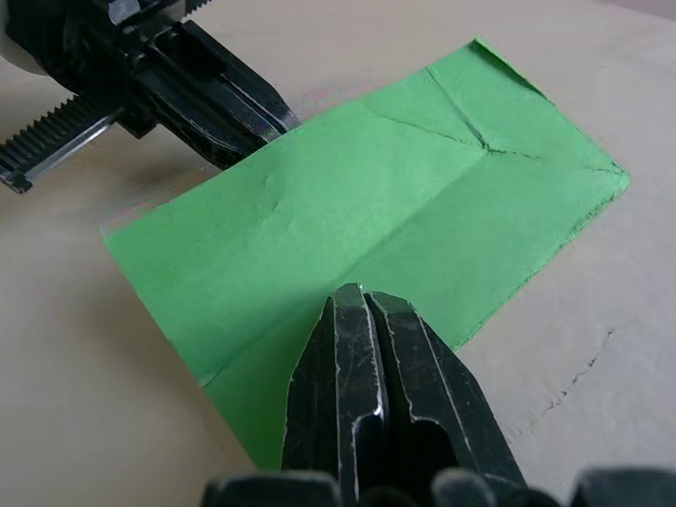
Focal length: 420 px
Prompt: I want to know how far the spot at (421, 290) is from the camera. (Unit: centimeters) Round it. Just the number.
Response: 11

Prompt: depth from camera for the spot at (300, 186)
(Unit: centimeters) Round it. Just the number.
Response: 12

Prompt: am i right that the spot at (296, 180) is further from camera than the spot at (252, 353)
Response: yes

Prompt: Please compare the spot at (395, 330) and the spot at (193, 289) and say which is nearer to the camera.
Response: spot at (395, 330)

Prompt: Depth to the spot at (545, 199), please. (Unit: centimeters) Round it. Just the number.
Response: 13

